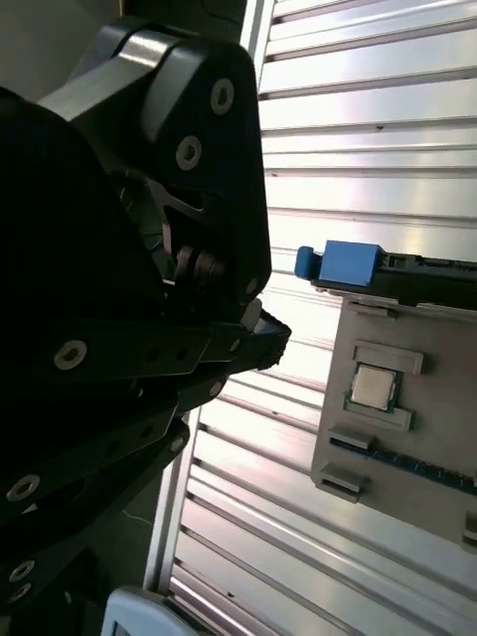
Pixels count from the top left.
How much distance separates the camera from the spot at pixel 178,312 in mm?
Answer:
99
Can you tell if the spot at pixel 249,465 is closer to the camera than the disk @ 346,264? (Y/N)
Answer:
N.
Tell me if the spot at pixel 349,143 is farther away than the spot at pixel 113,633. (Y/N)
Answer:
N.
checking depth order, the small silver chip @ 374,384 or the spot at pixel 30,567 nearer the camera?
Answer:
spot at pixel 30,567
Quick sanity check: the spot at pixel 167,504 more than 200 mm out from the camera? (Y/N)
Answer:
Y.
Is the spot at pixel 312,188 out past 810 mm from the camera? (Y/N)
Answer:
N.
